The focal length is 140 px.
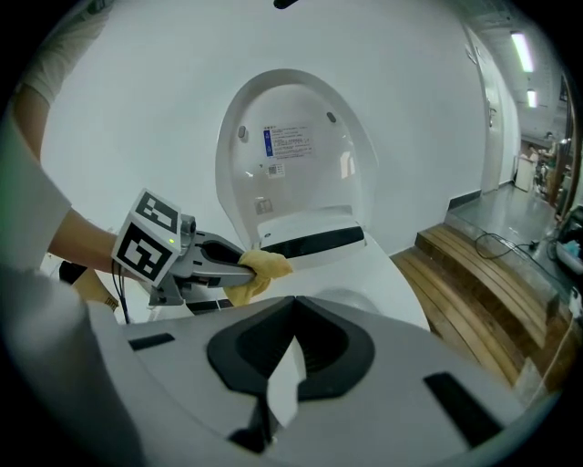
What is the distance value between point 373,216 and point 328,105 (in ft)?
1.71

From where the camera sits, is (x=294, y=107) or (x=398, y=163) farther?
(x=398, y=163)

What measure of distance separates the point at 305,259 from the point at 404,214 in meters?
0.68

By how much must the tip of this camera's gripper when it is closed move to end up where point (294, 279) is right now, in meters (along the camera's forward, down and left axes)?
(0.234, 0.071, -0.008)

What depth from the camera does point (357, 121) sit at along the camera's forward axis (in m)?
0.30

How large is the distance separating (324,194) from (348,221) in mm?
109

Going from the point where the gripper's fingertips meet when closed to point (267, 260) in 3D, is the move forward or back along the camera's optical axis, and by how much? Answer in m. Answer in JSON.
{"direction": "forward", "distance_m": 0.095}

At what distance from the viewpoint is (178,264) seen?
0.422 ft

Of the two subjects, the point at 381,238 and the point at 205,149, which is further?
the point at 381,238

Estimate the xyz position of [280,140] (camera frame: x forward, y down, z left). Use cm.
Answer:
(35.0, -25.9, 4.1)

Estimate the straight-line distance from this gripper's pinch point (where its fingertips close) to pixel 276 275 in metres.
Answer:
0.10

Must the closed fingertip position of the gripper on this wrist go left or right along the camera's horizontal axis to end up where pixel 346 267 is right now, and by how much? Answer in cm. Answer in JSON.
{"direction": "right", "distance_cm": 14.4}

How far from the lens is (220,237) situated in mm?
223

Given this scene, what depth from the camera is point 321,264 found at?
1.160 feet

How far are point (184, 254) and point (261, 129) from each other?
0.38 metres

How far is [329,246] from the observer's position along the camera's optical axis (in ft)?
1.17

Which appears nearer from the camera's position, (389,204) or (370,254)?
(370,254)

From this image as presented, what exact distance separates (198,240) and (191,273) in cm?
6.5

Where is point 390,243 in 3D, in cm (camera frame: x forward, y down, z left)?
(72.9, 7.6, -58.1)

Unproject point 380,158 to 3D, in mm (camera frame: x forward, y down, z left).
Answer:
(488, -312, -367)

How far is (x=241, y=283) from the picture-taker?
197 mm

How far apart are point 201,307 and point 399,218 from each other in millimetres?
1328

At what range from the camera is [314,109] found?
32.8 cm

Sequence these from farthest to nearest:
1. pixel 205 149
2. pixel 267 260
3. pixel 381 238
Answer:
pixel 381 238 → pixel 205 149 → pixel 267 260

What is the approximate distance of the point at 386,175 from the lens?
20.91 inches

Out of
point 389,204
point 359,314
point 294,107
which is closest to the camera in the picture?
point 359,314

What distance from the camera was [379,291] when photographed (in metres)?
0.27
